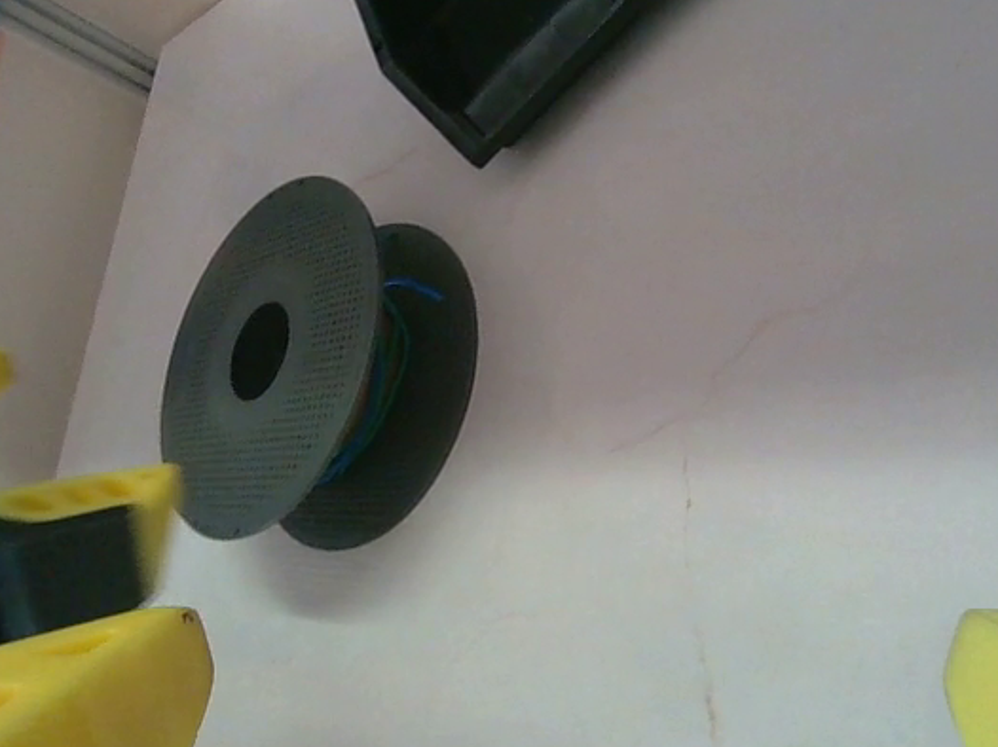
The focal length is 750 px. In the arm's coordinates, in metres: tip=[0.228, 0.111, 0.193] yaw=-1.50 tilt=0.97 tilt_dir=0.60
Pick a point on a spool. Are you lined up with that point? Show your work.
Spool: at (277, 382)
Going straight down, the gripper lands at: (917, 639)
Gap right in the image ~ -0.269 m
Gap up in the image ~ 0.119 m
Image right, in the arm's axes = (cos(yaw), sin(yaw)) = (cos(-1.50), sin(-1.50)) = (0.071, -0.997)
Image up, in the arm's axes = (-sin(yaw), cos(yaw)) = (0.997, 0.071)
Move = gap right * image right + gap up * image up = -0.269 * (0.071, -0.997) + 0.119 * (0.997, 0.071) = (0.100, 0.277) m
New position = tip + move = (0.228, 0.111) + (0.100, 0.277) = (0.328, 0.388) m
Length of the move = sqrt(0.100**2 + 0.277**2) = 0.294 m
Lined up (within 0.02 m)? 0.294 >= 0.02, so no
